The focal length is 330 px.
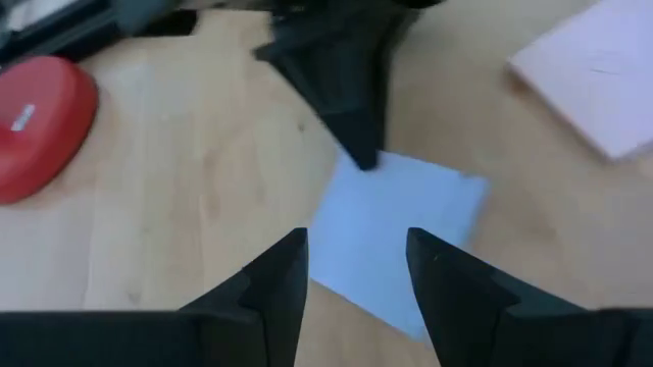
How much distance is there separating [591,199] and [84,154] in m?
0.357

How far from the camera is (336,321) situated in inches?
6.48

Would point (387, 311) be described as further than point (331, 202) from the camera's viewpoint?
No

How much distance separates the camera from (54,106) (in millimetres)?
278

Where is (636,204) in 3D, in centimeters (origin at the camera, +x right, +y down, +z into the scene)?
(13.5, 0.8, 14.4)

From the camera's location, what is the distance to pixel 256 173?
21.5 centimetres

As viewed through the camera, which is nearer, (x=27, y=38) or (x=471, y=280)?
(x=471, y=280)

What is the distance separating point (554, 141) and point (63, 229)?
336 mm

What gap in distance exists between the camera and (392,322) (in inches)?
6.13

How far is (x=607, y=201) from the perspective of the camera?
0.148m

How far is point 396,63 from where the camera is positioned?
0.703 ft

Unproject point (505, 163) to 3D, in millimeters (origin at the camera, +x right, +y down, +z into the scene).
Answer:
(91, -12, 169)

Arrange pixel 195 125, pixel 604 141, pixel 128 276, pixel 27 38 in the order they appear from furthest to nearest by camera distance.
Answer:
pixel 27 38
pixel 195 125
pixel 128 276
pixel 604 141

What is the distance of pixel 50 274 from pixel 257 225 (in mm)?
170

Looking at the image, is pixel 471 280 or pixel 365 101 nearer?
pixel 471 280

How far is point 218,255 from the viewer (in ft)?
0.658

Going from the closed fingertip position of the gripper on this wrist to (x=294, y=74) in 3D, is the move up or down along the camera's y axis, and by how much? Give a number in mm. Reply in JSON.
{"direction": "up", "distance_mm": 74}

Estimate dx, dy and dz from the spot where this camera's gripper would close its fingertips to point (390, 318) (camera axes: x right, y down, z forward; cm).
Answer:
(1.9, 4.4, 4.7)

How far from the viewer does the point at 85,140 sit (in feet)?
0.947

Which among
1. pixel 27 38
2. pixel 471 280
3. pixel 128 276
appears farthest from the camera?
pixel 27 38

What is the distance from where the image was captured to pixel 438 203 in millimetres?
167

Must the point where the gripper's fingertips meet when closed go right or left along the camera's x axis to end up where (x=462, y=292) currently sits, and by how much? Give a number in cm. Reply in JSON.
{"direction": "right", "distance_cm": 1.9}

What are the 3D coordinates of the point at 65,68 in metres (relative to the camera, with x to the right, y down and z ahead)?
(-0.239, -0.107, 0.297)

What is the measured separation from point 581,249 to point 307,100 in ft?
0.473

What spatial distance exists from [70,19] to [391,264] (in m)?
0.415

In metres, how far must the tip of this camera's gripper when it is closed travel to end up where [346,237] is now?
0.066
